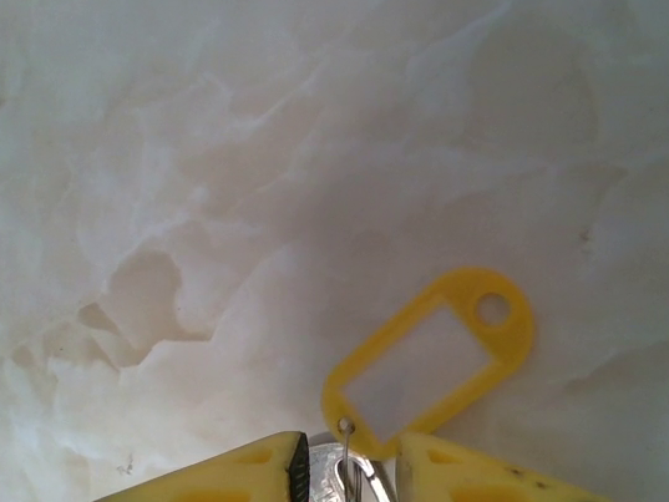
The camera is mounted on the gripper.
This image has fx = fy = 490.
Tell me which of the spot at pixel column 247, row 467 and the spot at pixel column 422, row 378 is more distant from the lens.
the spot at pixel column 422, row 378
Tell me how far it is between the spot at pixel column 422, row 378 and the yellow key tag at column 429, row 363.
3 millimetres
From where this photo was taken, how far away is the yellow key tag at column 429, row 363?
97 millimetres
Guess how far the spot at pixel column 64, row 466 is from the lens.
149 millimetres
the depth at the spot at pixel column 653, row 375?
80 millimetres
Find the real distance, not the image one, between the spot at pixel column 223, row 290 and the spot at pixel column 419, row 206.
51 millimetres
